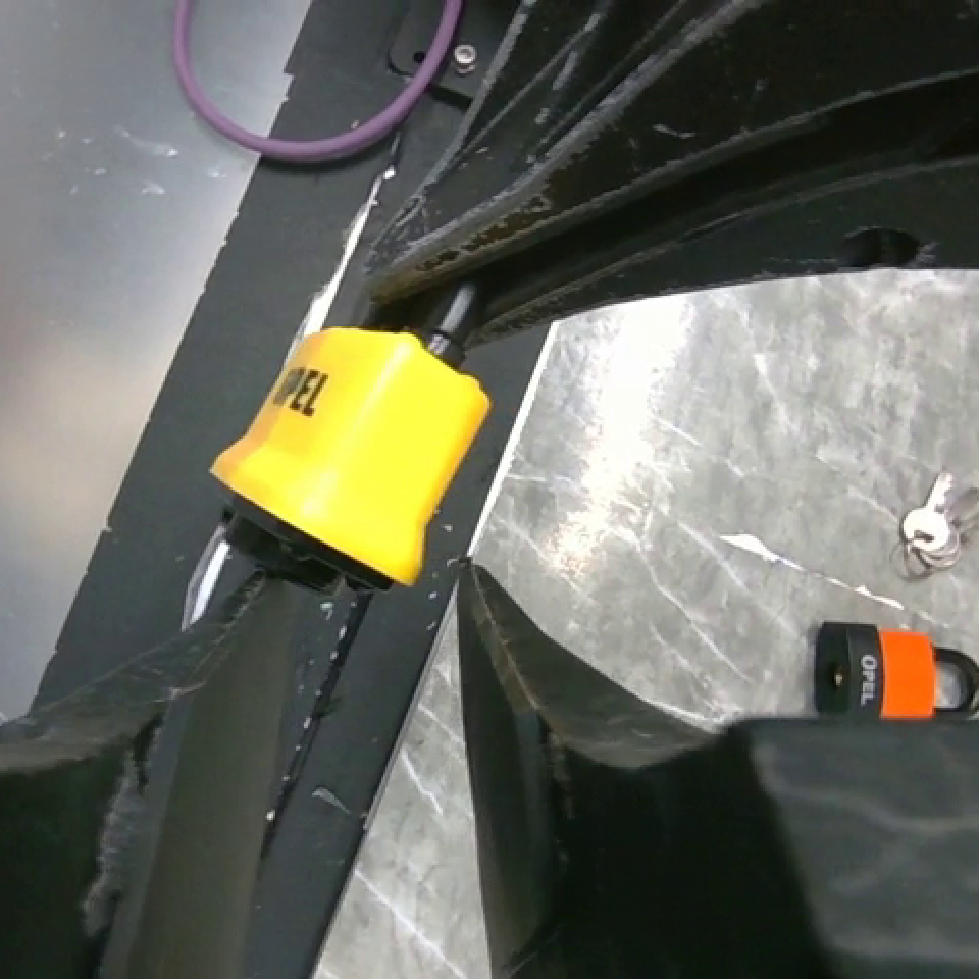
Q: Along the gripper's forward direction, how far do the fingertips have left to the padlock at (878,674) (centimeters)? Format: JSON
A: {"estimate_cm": 7.2}
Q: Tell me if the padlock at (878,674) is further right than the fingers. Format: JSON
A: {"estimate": true}
